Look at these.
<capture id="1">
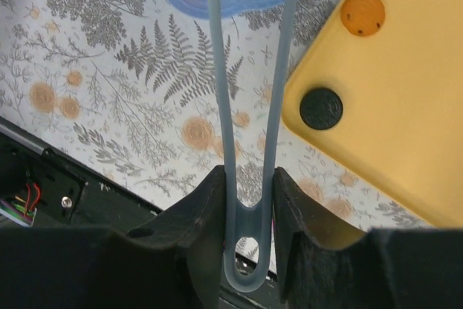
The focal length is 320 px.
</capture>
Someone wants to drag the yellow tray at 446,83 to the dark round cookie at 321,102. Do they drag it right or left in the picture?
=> Left.
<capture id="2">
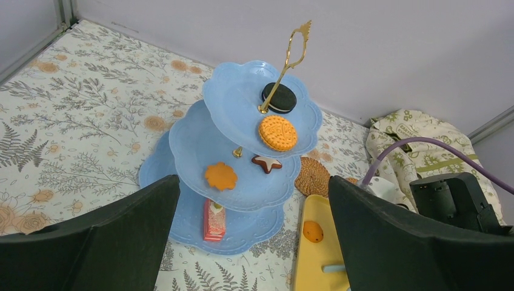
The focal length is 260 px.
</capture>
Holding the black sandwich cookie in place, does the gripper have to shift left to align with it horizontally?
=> No.
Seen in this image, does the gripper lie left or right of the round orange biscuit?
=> Left.
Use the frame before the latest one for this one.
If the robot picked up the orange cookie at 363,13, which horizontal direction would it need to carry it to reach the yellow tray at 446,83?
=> Right.
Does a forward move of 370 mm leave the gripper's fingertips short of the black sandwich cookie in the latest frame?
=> No.
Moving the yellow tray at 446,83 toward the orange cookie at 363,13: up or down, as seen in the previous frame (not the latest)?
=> Up.
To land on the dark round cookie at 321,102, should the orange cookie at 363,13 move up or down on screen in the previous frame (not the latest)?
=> Down.
